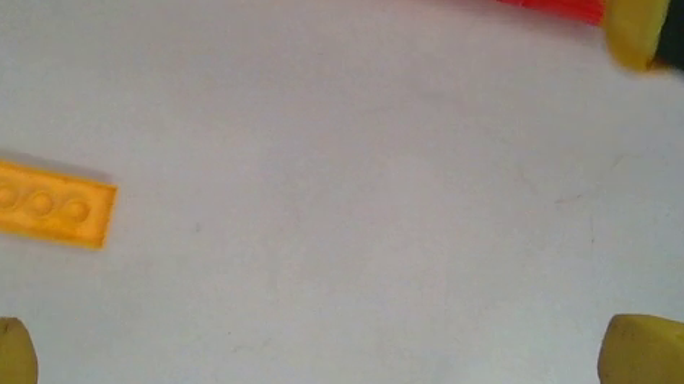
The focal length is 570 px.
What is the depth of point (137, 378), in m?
0.28
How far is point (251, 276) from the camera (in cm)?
31.0
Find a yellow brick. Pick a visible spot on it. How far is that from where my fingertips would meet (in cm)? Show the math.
Where the fingertips would meet: pixel (316, 346), depth: about 9.4 cm
Yellow brick: pixel (15, 199), depth: about 26.2 cm
Forward = object depth - fingertip depth = 26.2 - 9.4 = 16.8 cm
Right of the fingertips: about -13.7 cm
Down from the fingertips: about -0.5 cm
Total distance = sqrt(forward^2 + right^2 + down^2) = sqrt(16.8^2 + (-13.7)^2 + (-0.5)^2) = 21.7 cm
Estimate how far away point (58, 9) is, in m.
0.29
